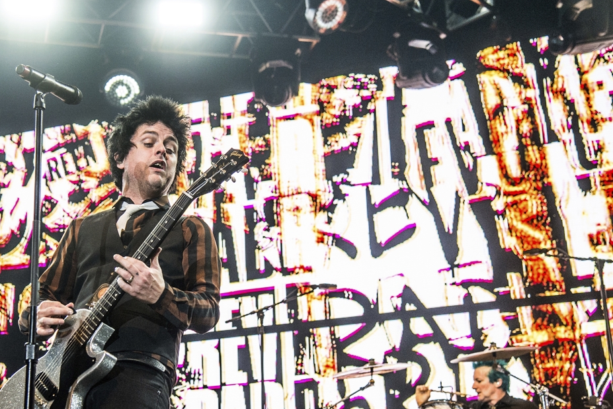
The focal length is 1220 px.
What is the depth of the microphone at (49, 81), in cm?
285.0
